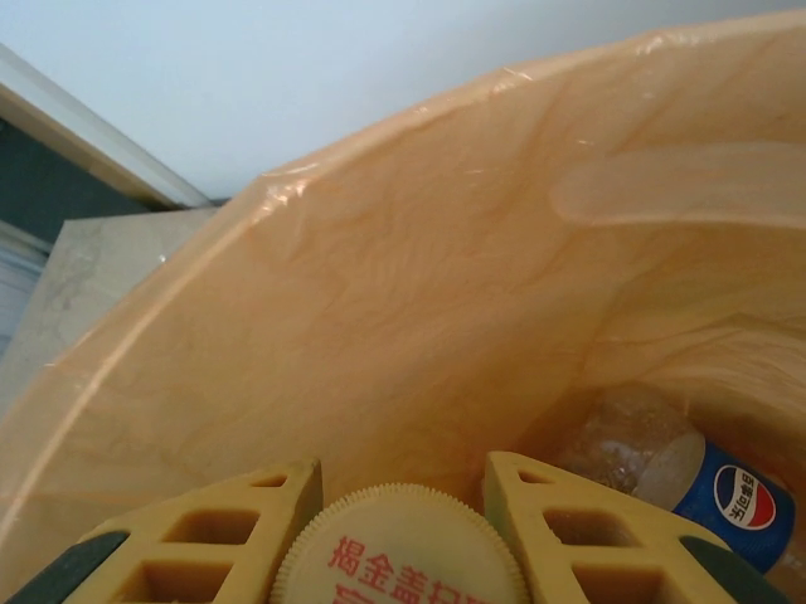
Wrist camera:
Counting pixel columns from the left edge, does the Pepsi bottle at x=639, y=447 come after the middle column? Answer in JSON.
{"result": "yes"}
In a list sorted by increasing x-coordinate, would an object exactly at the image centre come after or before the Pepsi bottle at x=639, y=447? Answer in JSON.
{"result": "before"}
